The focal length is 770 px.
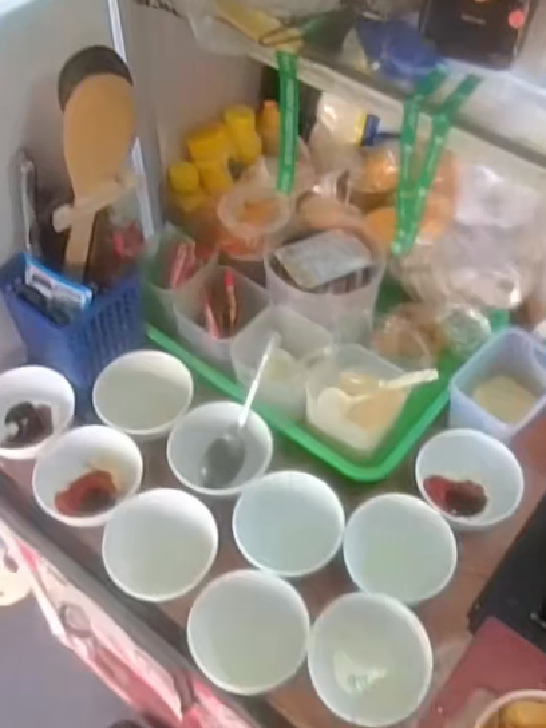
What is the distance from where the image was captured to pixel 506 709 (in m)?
0.563

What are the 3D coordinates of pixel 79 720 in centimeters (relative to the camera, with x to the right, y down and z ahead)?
(-39.8, 73.4, 163.8)

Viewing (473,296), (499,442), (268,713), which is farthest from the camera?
(473,296)

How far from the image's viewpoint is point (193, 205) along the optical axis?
0.837m

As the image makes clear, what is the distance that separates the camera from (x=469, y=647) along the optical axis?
0.648 metres

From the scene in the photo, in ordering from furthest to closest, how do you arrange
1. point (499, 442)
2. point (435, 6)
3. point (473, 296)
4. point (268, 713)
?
point (473, 296), point (499, 442), point (268, 713), point (435, 6)

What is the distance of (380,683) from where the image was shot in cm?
59.7

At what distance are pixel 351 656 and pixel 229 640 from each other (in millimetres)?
95

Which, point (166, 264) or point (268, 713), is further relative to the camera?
point (166, 264)

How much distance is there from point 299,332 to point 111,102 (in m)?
0.282

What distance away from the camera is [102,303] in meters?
0.693

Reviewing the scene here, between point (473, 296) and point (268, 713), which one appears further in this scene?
point (473, 296)

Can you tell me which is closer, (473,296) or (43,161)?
(43,161)

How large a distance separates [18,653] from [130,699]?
0.565 meters

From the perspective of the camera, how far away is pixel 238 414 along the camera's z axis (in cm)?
73.0

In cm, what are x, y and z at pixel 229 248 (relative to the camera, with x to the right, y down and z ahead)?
(-4.4, -11.7, 76.7)

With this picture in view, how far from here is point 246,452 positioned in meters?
0.723

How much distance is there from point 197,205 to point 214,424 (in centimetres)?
25.7

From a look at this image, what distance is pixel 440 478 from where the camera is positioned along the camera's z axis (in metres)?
0.727

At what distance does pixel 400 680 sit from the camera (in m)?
0.598

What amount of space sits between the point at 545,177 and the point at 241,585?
1.268 ft

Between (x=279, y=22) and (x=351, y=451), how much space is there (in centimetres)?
37.6

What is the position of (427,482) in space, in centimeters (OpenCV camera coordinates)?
(14.6, 11.1, 72.5)
